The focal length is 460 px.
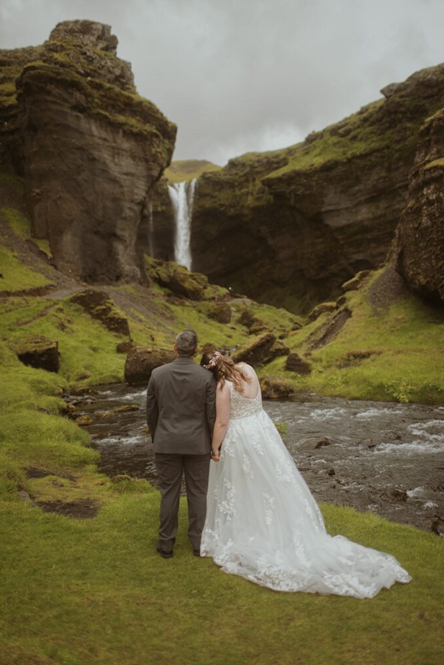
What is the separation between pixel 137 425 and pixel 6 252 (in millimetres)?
48982

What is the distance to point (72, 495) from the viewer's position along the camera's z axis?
11.2 m

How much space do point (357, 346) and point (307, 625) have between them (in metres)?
33.1

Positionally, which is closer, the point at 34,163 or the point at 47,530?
the point at 47,530

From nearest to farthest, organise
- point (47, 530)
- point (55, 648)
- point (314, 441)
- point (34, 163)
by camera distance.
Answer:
point (55, 648), point (47, 530), point (314, 441), point (34, 163)

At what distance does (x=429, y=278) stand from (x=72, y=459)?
3119cm

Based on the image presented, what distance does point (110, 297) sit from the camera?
65.1m

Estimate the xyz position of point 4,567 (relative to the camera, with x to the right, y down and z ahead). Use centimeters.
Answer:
(-330, 358, 707)

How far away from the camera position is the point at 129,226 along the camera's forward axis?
3068 inches

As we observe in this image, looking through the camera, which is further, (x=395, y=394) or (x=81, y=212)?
(x=81, y=212)

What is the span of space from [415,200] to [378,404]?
71.5 feet

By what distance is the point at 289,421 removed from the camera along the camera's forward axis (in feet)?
75.2

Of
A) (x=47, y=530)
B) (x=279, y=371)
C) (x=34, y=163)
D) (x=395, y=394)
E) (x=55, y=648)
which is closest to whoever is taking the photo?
(x=55, y=648)

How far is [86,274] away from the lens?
72.2m

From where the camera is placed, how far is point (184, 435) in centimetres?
786

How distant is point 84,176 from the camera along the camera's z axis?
7279cm

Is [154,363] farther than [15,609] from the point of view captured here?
Yes

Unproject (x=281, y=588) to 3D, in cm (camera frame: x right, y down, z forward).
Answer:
(86, 372, 672)

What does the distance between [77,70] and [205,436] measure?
82125 mm

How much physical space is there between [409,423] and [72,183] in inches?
2599

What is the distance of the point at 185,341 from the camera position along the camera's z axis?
8142mm

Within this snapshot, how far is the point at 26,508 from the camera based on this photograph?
936cm

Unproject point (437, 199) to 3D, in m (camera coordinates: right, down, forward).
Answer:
(17.15, -10.58, 36.75)
